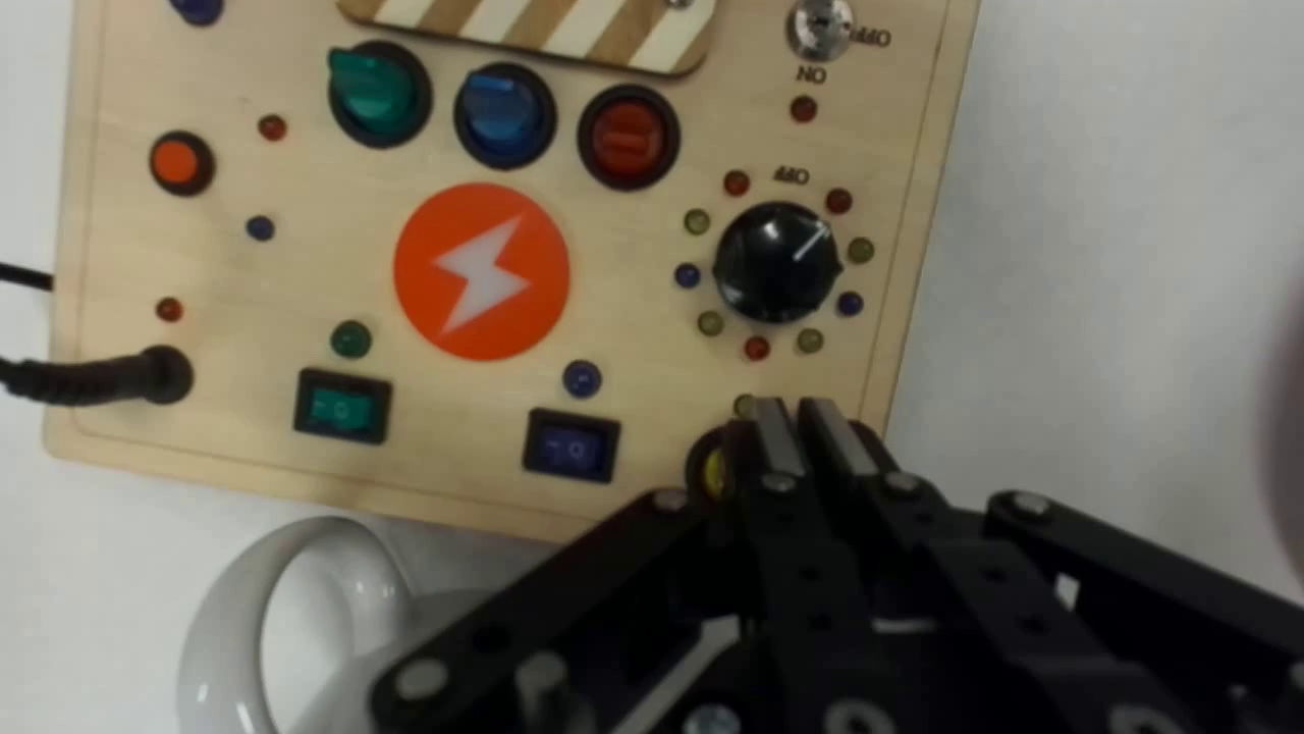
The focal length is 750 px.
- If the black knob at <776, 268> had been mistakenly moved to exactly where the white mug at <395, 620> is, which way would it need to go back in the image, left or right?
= right
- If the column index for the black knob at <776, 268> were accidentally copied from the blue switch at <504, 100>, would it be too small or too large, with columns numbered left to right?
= too small
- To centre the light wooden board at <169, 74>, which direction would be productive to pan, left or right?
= left
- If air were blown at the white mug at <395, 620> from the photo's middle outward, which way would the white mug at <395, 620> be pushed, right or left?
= left
